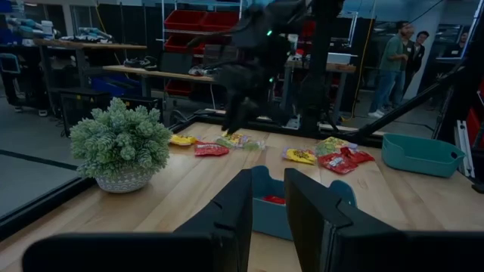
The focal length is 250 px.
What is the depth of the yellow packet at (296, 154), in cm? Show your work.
Real size ~ 7.8 cm
Opposite edges: (284, 152), (316, 158)
Apparent size = sqrt((316 - 284)**2 + (158 - 152)**2) = 33 px
Distance = focal length * real size / apparent size = 250 * 7.8 / 33 = 59.1 cm
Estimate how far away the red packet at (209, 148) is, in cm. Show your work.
Real size ~ 7.8 cm
Opposite edges: (195, 148), (228, 148)
Apparent size = 228 - 195 = 33 px
Distance = focal length * real size / apparent size = 250 * 7.8 / 33 = 59.1 cm
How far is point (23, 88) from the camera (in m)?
3.312
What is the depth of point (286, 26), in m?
0.422
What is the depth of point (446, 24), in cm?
361.4
